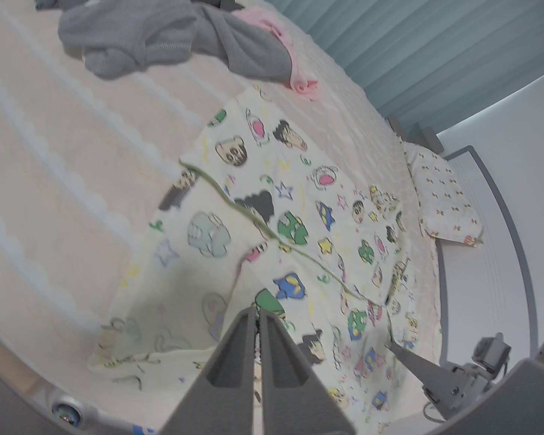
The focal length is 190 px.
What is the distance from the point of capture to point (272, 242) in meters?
0.22

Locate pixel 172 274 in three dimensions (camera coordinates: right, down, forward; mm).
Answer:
(-85, 50, 152)

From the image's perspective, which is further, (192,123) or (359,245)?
(359,245)

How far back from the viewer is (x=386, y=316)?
12.44 inches

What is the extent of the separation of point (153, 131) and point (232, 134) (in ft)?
0.32

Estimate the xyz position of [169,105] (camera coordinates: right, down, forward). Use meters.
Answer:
(-0.127, -0.141, 0.201)

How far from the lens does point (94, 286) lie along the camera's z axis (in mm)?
110

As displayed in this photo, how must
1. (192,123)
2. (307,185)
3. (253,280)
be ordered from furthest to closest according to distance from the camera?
(307,185), (192,123), (253,280)

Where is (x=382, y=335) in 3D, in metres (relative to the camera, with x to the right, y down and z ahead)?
(0.204, 0.215, 0.296)

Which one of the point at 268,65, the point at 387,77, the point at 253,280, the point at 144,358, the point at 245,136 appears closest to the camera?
the point at 144,358

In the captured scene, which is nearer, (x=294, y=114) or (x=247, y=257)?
(x=247, y=257)

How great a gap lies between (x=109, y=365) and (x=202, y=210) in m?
0.16

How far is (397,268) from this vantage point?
39.7 centimetres

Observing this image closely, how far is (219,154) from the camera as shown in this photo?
208mm

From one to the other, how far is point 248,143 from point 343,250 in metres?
0.22

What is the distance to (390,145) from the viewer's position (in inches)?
33.13

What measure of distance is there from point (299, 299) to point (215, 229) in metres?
0.12

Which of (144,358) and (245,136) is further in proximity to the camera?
(245,136)

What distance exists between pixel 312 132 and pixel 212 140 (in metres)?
0.24

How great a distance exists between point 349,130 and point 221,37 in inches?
16.81

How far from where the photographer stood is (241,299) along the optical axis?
7.01 inches

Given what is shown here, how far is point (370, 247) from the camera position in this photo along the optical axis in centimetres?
35.3

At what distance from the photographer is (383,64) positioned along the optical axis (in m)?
1.00
